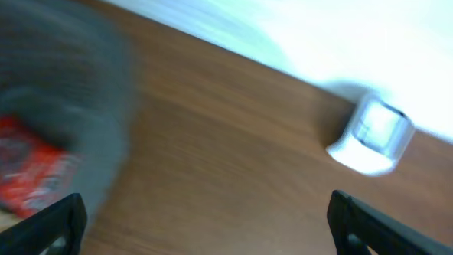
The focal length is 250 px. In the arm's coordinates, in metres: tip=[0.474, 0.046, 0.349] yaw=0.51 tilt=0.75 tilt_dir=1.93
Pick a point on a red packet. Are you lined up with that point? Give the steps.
Red packet: pixel (17, 167)
Going straight down, the gripper lands at: (179, 193)
Gap right in the picture ≈ -0.246 m
Gap up in the picture ≈ 0.034 m
Picture right, in the arm's axes = (cos(yaw), sin(yaw)) = (cos(0.51), sin(0.51)) = (0.873, 0.488)
Picture up, in the arm's axes = (-sin(yaw), cos(yaw)) = (-0.488, 0.873)
Move = gap right × picture right + gap up × picture up = -0.246 × (0.873, 0.488) + 0.034 × (-0.488, 0.873) = (-0.231, -0.090) m
Goal = tip + move = (0.474, 0.046) + (-0.231, -0.090) = (0.243, -0.044) m
Distance to move = √((-0.231)² + (-0.090)²) = 0.248 m
Lined up (within 0.02 m)? 0.248 ≥ 0.02, so no
